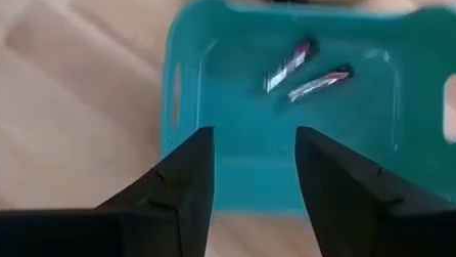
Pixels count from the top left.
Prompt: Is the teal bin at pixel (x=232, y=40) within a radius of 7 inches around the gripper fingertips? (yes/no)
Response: Yes

